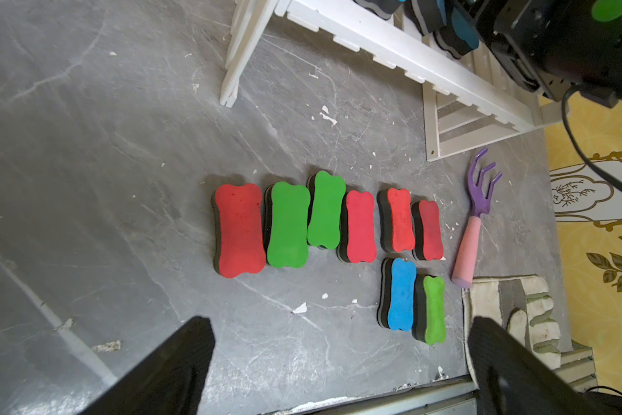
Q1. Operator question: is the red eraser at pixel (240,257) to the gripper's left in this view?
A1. yes

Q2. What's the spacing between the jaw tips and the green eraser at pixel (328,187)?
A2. 19.4 centimeters

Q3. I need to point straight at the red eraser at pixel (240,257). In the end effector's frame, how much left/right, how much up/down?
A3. 7.8 centimeters to the left; 6.7 centimeters down

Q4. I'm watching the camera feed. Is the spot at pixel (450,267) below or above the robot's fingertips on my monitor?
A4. above

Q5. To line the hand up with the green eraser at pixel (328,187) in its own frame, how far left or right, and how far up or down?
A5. 0.8 centimeters to the left; 4.9 centimeters down

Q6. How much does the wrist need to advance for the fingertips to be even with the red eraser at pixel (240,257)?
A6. 11.0 centimeters

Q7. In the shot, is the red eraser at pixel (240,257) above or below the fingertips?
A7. above

